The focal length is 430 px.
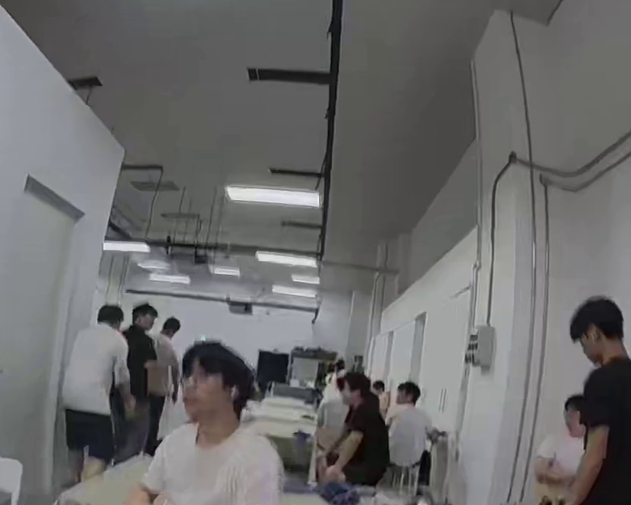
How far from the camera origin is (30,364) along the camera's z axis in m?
2.618

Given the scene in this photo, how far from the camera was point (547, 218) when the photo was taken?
364.1cm

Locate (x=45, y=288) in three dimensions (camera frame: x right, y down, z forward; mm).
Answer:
(-1993, 176, 2830)

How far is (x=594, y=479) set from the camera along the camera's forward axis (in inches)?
57.06

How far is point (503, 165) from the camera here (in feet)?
13.360

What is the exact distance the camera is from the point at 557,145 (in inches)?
150.35

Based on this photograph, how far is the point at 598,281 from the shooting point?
3.168 m

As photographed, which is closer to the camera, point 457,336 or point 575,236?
point 575,236

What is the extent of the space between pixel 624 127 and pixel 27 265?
4.605 meters

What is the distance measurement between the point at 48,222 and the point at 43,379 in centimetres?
120.3

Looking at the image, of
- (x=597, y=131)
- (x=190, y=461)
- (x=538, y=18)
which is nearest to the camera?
(x=190, y=461)

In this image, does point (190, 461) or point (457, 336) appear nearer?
point (190, 461)

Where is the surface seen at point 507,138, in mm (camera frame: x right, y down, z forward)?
(1886, -1204, 4066)

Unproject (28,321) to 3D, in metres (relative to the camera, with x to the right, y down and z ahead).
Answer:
(-2.021, 0.396, 2.614)

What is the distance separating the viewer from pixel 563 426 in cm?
306.6

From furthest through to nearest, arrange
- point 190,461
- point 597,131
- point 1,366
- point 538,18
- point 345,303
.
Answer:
point 345,303 → point 538,18 → point 597,131 → point 1,366 → point 190,461

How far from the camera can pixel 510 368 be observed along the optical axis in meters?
3.339

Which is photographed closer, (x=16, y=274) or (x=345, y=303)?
(x=16, y=274)

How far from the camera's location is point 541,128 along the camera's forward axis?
12.769ft

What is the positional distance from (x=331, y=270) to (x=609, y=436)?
543.7 cm

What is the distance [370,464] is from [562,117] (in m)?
3.765

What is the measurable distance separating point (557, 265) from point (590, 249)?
0.342 m

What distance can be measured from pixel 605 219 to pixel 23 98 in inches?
170.44
